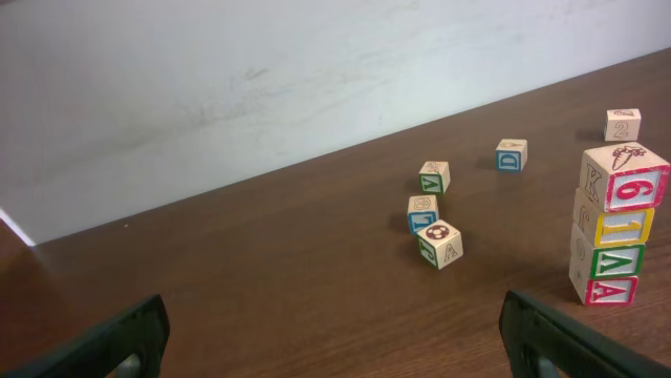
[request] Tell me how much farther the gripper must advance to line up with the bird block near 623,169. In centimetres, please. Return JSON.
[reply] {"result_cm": 10.9}
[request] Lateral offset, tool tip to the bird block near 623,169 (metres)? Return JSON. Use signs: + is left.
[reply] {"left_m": -0.166}
